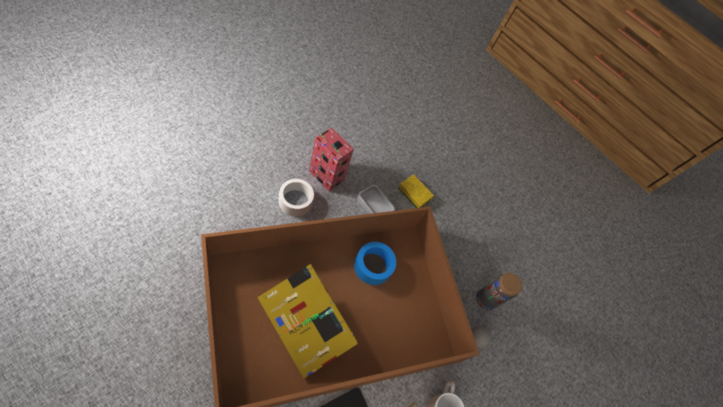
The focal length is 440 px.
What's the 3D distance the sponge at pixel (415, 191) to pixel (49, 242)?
around 3.2 ft
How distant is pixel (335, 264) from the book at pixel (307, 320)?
around 0.6 ft
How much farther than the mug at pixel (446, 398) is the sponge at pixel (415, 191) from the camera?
around 0.8 ft
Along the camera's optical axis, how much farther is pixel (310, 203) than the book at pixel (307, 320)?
around 0.5 ft
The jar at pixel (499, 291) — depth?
around 3.7 ft
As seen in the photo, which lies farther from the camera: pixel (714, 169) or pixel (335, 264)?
pixel (714, 169)
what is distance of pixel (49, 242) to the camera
around 3.5 ft
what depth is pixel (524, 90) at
around 5.6 ft
